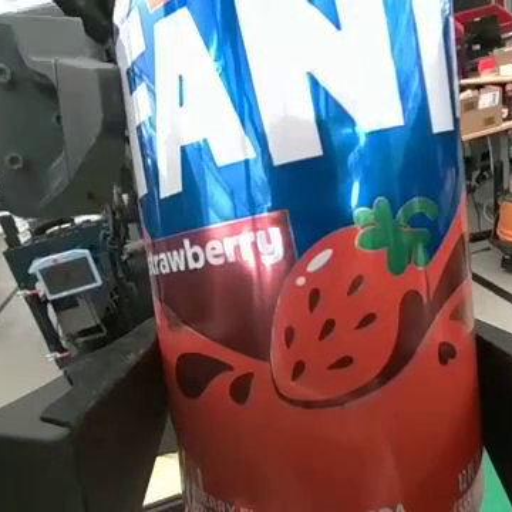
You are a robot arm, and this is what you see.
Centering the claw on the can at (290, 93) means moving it 0.007 m left and 0.055 m up.
